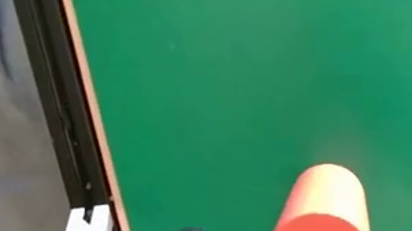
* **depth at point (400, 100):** 0.16 meters
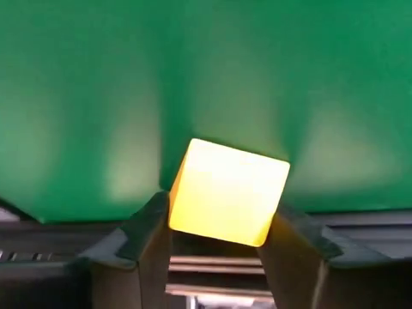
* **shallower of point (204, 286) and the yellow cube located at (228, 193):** The yellow cube located at (228, 193)
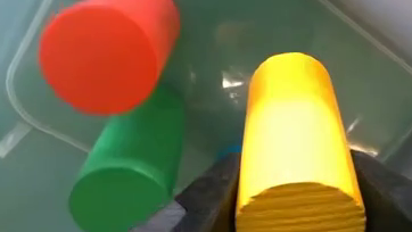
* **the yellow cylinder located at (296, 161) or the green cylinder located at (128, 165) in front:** The yellow cylinder
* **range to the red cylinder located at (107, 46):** 0.10 meters
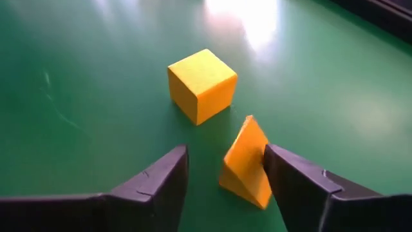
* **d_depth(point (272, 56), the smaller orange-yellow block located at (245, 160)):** 0.08 meters
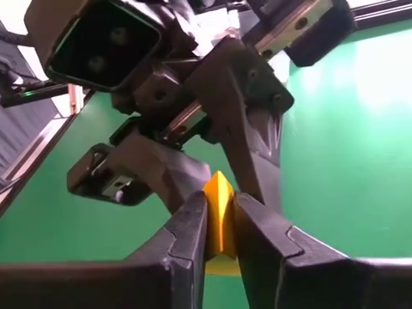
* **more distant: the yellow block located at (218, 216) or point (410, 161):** Point (410, 161)
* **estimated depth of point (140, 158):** 0.15 meters
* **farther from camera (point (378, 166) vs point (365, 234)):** Point (378, 166)
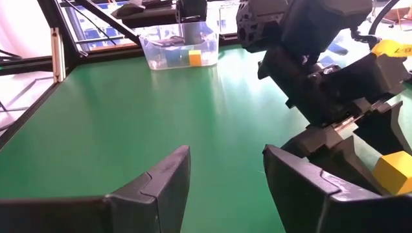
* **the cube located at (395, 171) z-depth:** 0.21 meters
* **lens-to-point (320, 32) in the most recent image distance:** 0.19 meters
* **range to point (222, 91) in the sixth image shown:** 0.44 meters
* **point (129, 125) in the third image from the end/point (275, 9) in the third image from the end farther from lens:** Point (275, 9) in the third image from the end
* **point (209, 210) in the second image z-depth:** 0.09 meters
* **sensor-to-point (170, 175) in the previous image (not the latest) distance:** 0.14 meters
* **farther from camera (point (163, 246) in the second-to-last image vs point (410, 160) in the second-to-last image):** Point (410, 160) in the second-to-last image
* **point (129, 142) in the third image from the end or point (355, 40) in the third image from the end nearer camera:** Point (129, 142) in the third image from the end
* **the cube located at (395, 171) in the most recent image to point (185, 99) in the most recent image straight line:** 0.33 meters
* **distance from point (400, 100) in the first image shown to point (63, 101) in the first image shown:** 0.14 meters
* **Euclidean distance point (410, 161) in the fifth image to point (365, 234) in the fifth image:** 0.10 meters
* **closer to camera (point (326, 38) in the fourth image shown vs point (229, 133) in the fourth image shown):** Point (229, 133) in the fourth image shown
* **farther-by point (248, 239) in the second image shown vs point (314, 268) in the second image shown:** 0.03 meters
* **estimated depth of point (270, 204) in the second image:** 0.09 meters
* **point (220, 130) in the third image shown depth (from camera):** 0.18 meters
